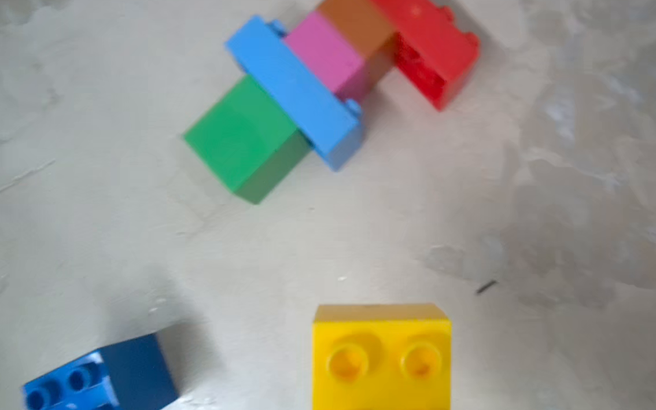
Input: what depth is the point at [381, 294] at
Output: 18.9 cm.
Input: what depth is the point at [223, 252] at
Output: 20.2 cm.
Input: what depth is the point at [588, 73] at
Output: 19.1 cm.
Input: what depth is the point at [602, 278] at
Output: 17.4 cm.
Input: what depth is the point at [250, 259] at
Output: 20.0 cm.
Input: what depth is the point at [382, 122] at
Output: 20.2 cm.
